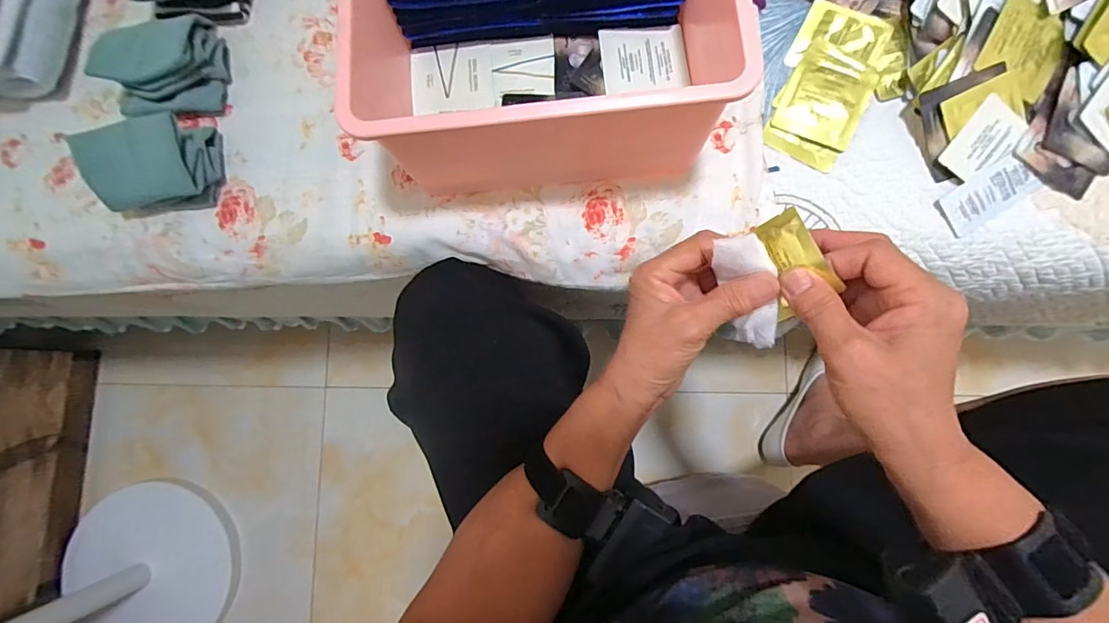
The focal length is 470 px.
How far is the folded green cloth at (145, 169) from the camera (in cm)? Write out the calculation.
Opposite edges: (71, 156), (223, 146)
Actual span ≈ 11.8 cm
Apparent span = √((223 − 71)² + (156 − 146)²) = 152 px
Depth = focal length × actual span ÷ apparent span = 470 × 11.8 ÷ 152 = 36.5 cm
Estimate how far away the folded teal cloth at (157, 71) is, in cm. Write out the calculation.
Opposite edges: (84, 69), (231, 70)
Actual span ≈ 11.6 cm
Apparent span = √((231 − 84)² + (70 − 69)²) = 147 px
Depth = focal length × actual span ÷ apparent span = 470 × 11.6 ÷ 147 = 37.1 cm
